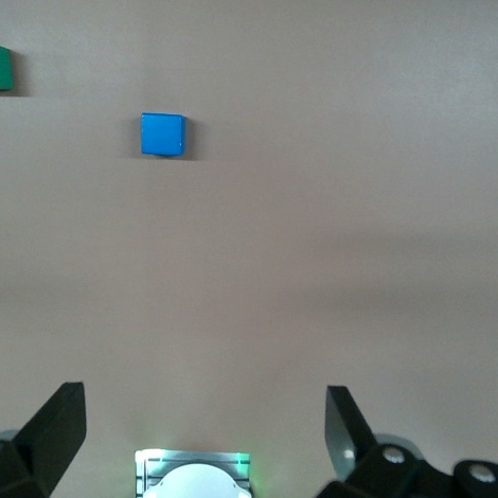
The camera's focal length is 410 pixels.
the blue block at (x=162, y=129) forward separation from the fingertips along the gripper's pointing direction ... 35.7 cm
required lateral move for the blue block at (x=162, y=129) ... Left
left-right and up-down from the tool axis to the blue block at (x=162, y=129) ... 7.6 cm left, 16.0 cm up
